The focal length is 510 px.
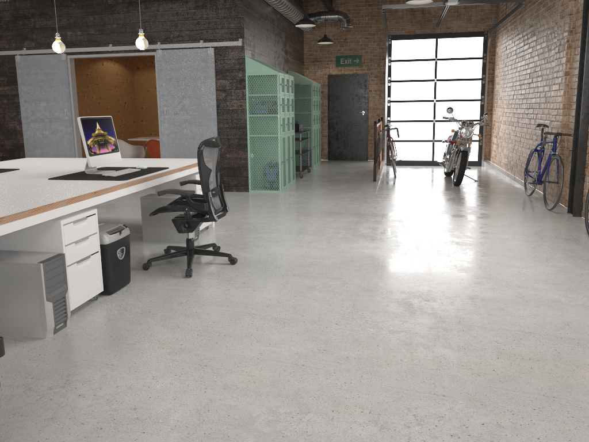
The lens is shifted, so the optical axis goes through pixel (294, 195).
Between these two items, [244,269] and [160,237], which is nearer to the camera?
[244,269]

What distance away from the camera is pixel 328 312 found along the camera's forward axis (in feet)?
10.8

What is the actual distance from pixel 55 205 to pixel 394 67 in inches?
408

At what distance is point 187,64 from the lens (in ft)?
26.0

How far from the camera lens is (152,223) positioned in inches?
201

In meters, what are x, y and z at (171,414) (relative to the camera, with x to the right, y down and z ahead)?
(-0.54, 0.95, 2.22)

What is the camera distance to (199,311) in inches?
131

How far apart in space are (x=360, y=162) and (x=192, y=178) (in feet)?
25.0

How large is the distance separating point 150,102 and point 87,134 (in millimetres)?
9769

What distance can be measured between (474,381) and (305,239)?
2815 millimetres

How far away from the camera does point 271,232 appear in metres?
5.46

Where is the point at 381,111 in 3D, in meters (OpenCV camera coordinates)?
(2.12, -2.04, 12.38)

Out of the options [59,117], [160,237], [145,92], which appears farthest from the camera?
[145,92]

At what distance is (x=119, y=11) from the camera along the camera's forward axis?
8015mm

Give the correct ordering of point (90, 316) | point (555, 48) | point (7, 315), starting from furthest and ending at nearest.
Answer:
point (555, 48), point (90, 316), point (7, 315)

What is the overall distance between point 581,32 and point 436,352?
482 centimetres

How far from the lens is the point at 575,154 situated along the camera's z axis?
6.05 metres

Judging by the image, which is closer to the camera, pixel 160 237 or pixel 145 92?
pixel 160 237

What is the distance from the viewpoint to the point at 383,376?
2.50 metres

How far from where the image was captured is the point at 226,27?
304 inches

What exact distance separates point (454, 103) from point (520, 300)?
9321 millimetres

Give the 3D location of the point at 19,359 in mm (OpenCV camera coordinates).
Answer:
(-1476, 880, 2732)

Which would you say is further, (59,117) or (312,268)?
(59,117)
